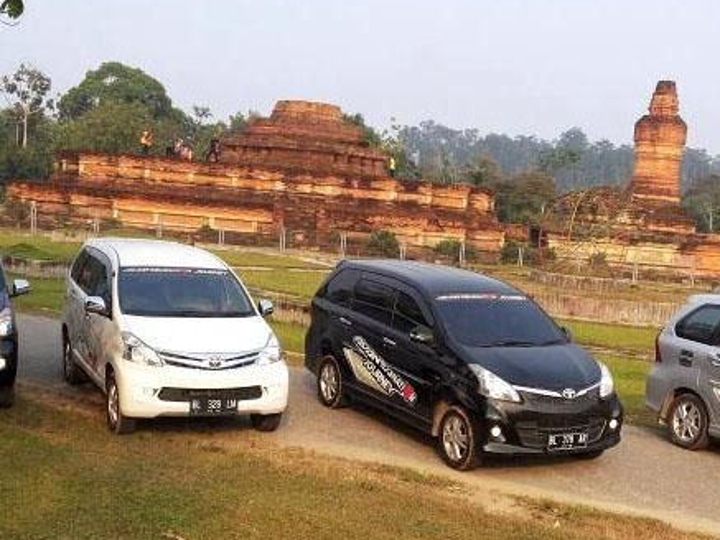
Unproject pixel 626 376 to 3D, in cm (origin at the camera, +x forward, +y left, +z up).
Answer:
(1339, -383, -153)

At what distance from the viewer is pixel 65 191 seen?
126 ft

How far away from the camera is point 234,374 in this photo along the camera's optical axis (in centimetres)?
818

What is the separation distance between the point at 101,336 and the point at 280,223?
29268 mm

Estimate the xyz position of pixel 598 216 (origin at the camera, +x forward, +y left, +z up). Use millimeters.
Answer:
(40287, -10282, 2309)

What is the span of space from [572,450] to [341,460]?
1936 mm

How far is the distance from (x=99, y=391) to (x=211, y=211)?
28.6 metres

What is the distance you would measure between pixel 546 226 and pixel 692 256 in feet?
20.6

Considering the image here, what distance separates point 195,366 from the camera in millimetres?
8096

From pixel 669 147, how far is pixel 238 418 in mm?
39803

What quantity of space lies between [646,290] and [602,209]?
38.0ft

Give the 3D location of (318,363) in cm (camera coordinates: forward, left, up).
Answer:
(1029, 44, -100)

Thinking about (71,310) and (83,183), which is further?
(83,183)

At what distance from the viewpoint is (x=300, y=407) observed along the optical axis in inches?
391

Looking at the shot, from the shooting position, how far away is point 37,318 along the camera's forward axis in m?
14.8

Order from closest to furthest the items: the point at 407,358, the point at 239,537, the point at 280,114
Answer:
the point at 239,537 → the point at 407,358 → the point at 280,114

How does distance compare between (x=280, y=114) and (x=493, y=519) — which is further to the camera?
(x=280, y=114)

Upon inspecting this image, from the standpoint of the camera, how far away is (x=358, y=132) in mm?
45419

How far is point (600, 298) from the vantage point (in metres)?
20.5

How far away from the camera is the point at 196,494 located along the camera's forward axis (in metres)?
6.60

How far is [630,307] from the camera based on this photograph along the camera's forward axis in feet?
66.4

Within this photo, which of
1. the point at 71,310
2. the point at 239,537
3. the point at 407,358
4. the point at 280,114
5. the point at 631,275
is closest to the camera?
the point at 239,537

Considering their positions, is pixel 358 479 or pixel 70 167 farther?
pixel 70 167
